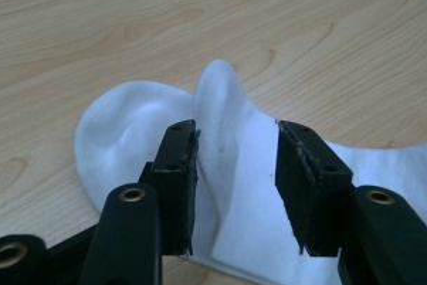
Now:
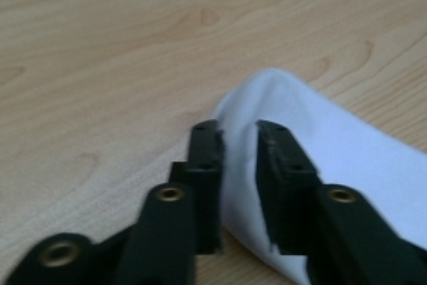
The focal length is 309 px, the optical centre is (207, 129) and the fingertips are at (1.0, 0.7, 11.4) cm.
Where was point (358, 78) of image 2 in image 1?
[260, 81]
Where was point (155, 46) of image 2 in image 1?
[81, 61]
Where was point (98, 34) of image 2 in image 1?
[28, 53]
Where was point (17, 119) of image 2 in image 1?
out of view
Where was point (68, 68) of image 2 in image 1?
out of view
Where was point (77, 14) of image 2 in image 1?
[8, 35]
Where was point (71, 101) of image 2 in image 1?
[2, 113]
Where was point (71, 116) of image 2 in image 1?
[2, 127]
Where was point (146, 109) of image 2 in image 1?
[72, 117]
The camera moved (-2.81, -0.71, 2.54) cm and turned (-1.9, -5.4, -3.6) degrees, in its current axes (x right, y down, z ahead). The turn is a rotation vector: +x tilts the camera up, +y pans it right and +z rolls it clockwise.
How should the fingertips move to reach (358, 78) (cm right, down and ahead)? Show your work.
In image 1: (260, 81)
Lens distortion: small
Corrected for the turn = (260, 81) rotated by (1.9, 5.4, 3.6) degrees = (294, 74)
Shift in x = 294 - 358 = -64 px
Pixels from centre = 294 - 207 = 87 px
Depth = (focal length * move right - pixels from centre * move ahead) / shift = (309 * (-2.81) - 87 * 2.54) / (-64) = (-868.29 - 220.98) / (-64) = -1089.27 / (-64) = 17.0 cm
Right of the camera = (x - centre x) * depth / focal length = (358 - 207) * 17.0 / 309 = 8.3 cm
Down from the camera = (y - centre y) * depth / focal length = (78 - 129) * 17.0 / 309 = -2.8 cm
From the fingertips = (right, down, depth) - fingertips = (8.3, -2.8, 17.0) - (1.0, 0.7, 11.4) = (7.3, -3.5, 5.6) cm
Would closing now pinch that exact spot? no
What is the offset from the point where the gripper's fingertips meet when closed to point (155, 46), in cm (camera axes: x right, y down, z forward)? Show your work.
In image 1: (81, 61)
Lens distortion: small
Corrected for the turn = (81, 61) rotated by (1.9, 5.4, 3.6) degrees = (118, 46)
Shift in x = 118 - 155 = -37 px
Pixels from centre = 118 - 207 = -89 px
Depth = (focal length * move right - pixels from centre * move ahead) / shift = (309 * (-2.81) - (-89) * 2.54) / (-37) = (-868.29 - (-226.06)) / (-37) = -642.23 / (-37) = 17.4 cm
Right of the camera = (x - centre x) * depth / focal length = (155 - 207) * 17.4 / 309 = -2.9 cm
Down from the camera = (y - centre y) * depth / focal length = (46 - 129) * 17.4 / 309 = -4.7 cm
From the fingertips = (right, down, depth) - fingertips = (-2.9, -4.7, 17.4) - (1.0, 0.7, 11.4) = (-3.9, -5.4, 6.0) cm
Would closing now pinch that exact spot? no
